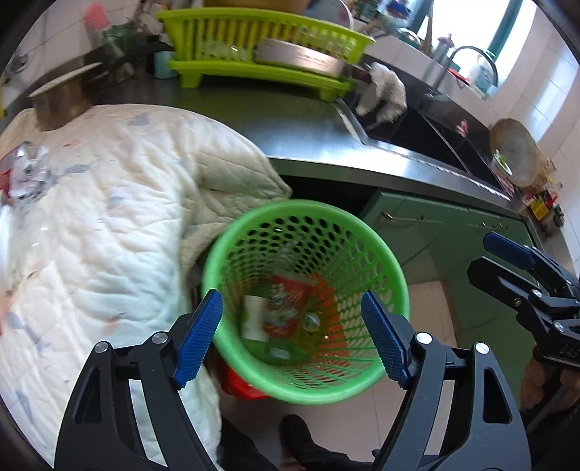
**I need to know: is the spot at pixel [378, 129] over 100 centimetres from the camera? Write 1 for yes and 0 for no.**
0

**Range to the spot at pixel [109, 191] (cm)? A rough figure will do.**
18 centimetres

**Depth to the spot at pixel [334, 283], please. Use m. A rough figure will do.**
0.41 metres

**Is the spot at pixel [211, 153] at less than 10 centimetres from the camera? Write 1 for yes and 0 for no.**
0

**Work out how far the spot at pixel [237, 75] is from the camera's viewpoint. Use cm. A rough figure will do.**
35 centimetres

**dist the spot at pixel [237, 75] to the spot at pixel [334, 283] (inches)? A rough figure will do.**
18 inches

